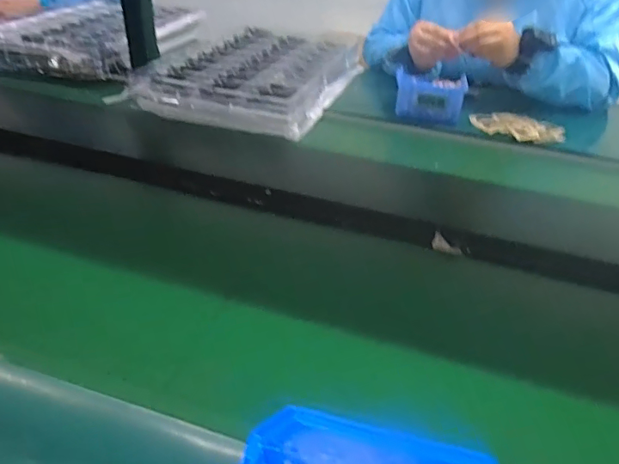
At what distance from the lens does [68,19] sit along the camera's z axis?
110.2 centimetres

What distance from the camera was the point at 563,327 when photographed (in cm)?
51.8

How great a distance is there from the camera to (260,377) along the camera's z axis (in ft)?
1.288

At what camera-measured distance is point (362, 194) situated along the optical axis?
0.741 m

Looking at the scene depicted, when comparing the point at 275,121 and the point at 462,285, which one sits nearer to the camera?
the point at 462,285

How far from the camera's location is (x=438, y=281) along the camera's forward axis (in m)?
0.571

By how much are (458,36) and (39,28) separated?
0.840 meters

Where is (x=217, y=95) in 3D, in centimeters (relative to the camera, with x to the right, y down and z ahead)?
(-15.2, -22.5, 81.0)

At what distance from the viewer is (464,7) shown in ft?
3.502

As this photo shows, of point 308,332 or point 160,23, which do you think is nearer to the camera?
point 308,332

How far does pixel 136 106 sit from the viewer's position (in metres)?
0.845

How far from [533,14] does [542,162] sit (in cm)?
45.1

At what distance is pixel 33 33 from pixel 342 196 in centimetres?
73.3

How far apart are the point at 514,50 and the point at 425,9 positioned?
0.277m

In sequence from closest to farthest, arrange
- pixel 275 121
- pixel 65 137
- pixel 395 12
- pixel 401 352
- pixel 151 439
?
pixel 151 439 → pixel 401 352 → pixel 275 121 → pixel 65 137 → pixel 395 12

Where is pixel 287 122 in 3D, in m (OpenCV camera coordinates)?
(-0.035, -0.175, 0.780)

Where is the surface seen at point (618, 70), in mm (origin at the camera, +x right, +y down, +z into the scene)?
(594, -311, 925)

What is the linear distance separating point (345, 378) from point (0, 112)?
973 mm

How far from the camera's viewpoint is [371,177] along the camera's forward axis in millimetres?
738

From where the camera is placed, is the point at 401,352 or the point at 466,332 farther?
the point at 466,332

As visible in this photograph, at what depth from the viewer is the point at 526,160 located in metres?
0.734

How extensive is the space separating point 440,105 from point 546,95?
0.766 ft

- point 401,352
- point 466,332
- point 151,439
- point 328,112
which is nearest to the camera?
point 151,439
